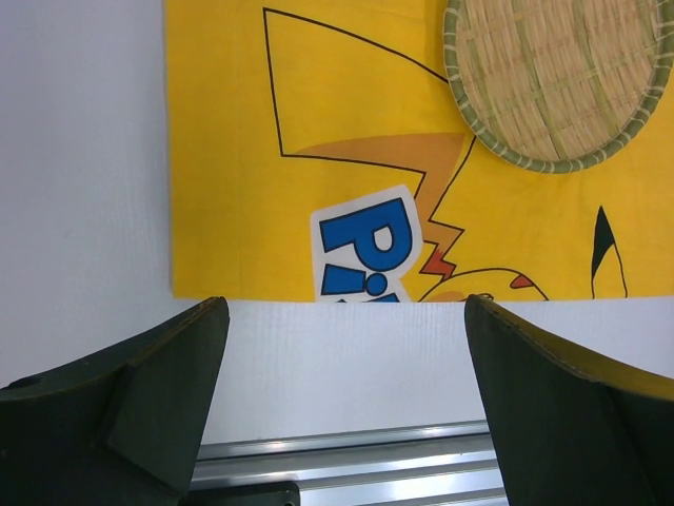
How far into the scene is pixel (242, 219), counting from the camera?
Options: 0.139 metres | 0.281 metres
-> 0.281 metres
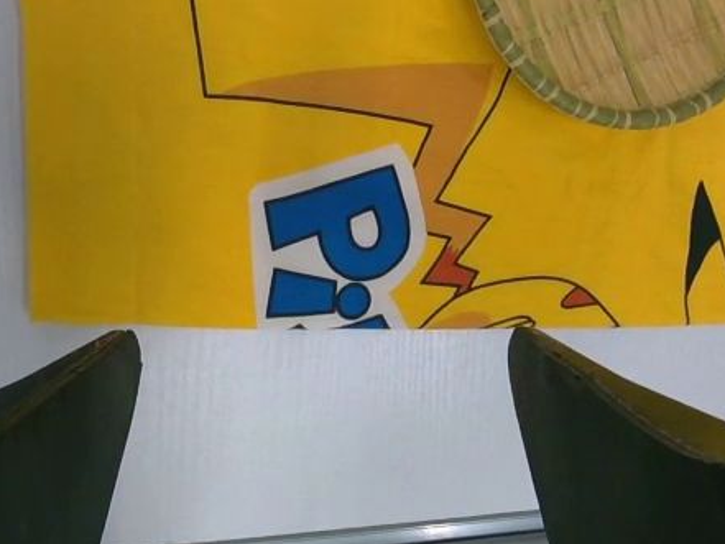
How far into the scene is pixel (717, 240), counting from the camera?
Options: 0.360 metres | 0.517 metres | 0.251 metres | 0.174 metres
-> 0.360 metres
